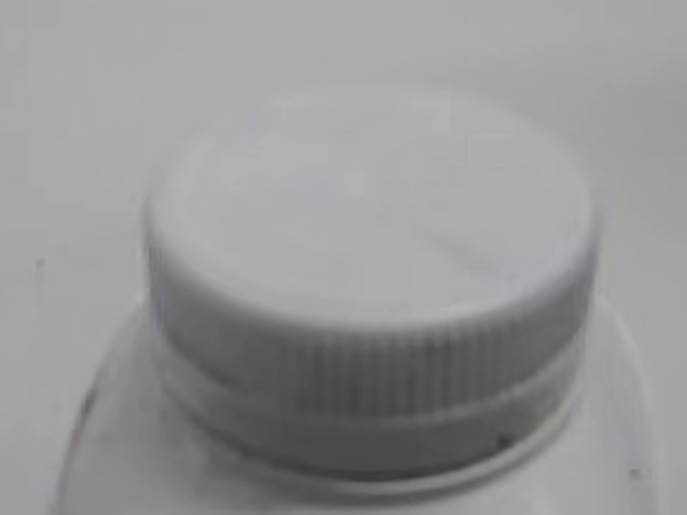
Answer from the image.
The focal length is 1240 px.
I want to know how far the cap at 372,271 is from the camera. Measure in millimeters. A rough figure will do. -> Approximately 93 mm.
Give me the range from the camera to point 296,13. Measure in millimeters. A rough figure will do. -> 450 mm.
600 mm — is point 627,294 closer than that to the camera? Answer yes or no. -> yes
